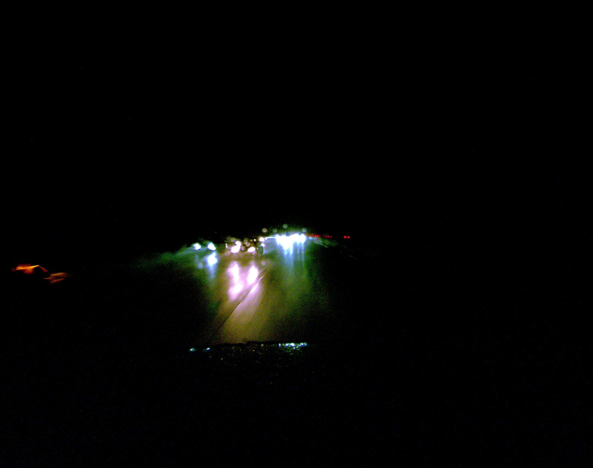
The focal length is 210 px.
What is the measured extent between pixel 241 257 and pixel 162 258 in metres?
8.44

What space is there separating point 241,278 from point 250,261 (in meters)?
5.78

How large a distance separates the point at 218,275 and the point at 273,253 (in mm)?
9662

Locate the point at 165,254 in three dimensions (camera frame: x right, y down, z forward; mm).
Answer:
(-13974, 1889, 22014)

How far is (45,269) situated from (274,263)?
28.6ft

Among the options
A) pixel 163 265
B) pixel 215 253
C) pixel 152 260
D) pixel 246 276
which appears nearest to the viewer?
pixel 246 276

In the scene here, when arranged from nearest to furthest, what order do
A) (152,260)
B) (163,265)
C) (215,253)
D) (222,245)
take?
(163,265)
(152,260)
(215,253)
(222,245)

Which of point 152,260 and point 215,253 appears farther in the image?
point 215,253

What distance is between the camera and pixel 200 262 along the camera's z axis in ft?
45.2

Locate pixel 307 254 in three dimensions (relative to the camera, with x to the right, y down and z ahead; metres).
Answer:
(0.75, 1.45, 16.54)

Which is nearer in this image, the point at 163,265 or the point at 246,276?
the point at 246,276

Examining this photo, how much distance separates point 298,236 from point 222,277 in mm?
64860

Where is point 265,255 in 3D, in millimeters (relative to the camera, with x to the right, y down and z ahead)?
(-2571, 1567, 16674)

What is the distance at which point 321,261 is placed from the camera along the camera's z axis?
12133 mm

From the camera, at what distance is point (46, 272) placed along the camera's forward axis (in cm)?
505

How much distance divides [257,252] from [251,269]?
187 inches

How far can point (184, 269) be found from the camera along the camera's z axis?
10.9 m

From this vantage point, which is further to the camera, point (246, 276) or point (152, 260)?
point (152, 260)

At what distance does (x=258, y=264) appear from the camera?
11969 mm

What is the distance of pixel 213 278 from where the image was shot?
837 cm

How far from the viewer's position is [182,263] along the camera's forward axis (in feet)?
44.5

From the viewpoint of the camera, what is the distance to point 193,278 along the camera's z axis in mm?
8587

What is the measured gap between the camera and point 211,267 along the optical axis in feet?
37.1
